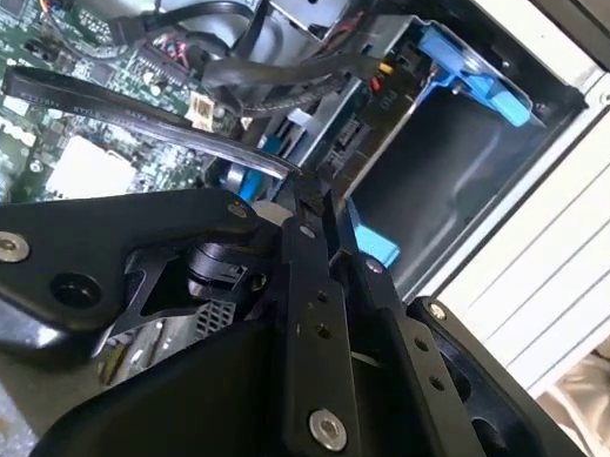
Camera distance of point 560,248? A rough figure will do.
Answer: The depth is 15 inches.
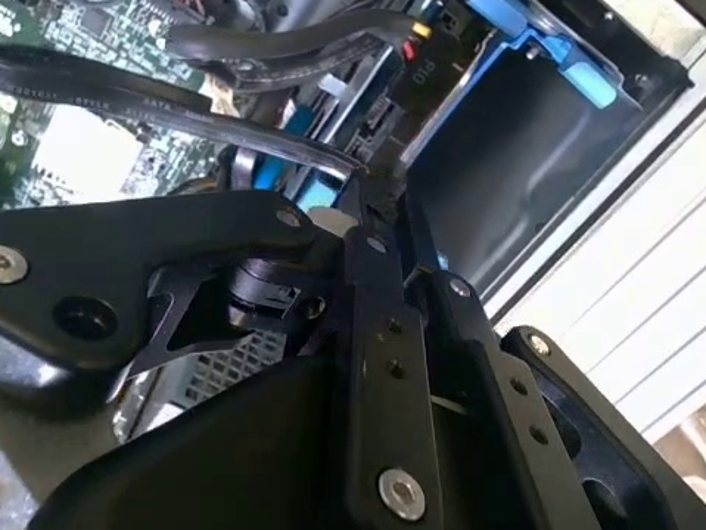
Camera distance of point 139,260? A rough figure will do.
Answer: The depth is 3 inches.
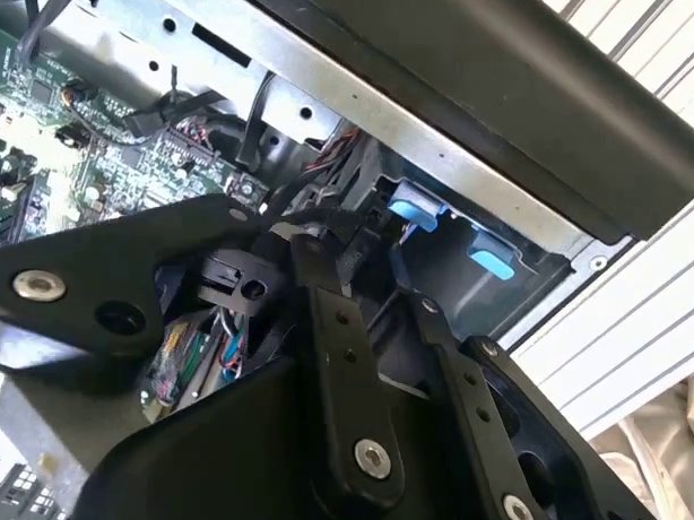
Camera distance of point 650,418? A rough figure will do.
Answer: The depth is 27 inches.
